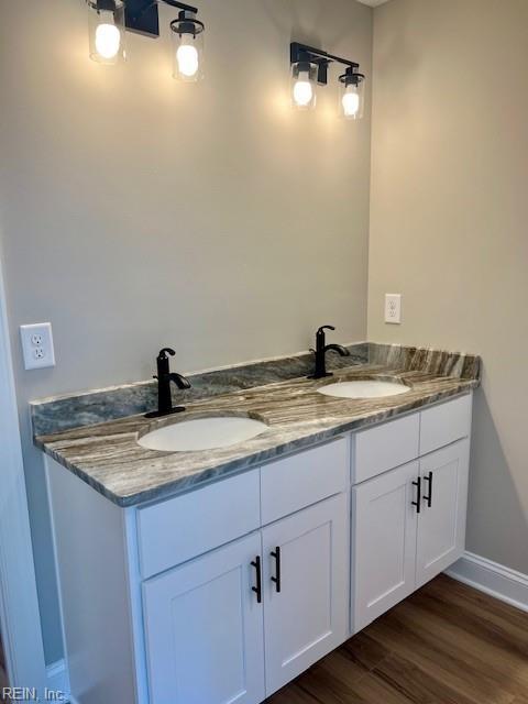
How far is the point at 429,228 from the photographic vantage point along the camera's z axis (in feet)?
6.77

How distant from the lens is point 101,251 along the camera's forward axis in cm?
151

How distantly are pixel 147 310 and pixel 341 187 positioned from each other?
1.01 metres

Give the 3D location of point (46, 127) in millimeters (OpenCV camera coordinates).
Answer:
(-570, -590, 1374)

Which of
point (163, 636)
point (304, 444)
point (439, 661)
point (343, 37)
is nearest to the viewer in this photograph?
point (163, 636)

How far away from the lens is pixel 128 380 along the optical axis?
1.61 metres

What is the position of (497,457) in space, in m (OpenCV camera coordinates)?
(0.89, 0.40, 1.98)

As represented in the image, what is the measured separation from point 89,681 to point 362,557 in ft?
2.76

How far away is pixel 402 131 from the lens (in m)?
2.10

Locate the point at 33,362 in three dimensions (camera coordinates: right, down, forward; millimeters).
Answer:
(-618, 28, 1405)

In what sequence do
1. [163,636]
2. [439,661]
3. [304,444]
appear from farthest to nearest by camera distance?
[439,661] → [304,444] → [163,636]

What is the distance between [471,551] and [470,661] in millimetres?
476

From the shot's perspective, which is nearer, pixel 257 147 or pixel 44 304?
pixel 44 304

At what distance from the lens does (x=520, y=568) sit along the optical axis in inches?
77.0

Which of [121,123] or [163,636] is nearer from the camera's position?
[163,636]

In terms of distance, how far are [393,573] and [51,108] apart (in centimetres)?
174

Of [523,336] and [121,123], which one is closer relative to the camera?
[121,123]

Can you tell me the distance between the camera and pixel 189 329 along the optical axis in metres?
1.73

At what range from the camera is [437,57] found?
77.1 inches

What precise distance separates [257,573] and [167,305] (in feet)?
2.76

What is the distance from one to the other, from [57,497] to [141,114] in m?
1.11

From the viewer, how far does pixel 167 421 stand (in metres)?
1.57

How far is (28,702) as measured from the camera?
1.48 meters
